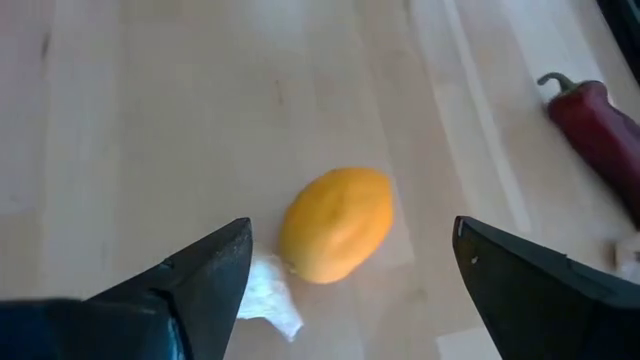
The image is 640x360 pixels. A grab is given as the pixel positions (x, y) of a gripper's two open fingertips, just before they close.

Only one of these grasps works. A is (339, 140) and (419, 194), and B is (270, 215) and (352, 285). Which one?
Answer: B

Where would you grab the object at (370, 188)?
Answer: [[269, 205], [361, 286]]

